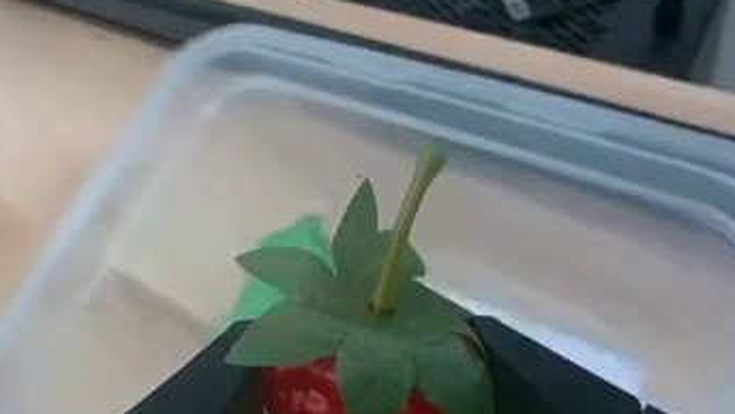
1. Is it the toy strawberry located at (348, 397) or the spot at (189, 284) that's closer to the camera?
the toy strawberry located at (348, 397)
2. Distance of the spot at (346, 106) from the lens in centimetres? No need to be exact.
roughly 20 centimeters
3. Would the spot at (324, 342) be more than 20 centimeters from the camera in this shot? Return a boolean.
false
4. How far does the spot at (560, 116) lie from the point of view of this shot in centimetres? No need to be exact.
roughly 16 centimeters
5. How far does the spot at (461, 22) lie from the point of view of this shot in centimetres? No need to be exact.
roughly 62 centimeters
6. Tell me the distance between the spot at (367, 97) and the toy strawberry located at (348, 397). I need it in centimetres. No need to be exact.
roughly 11 centimeters
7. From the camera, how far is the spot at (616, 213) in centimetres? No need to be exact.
roughly 22 centimeters
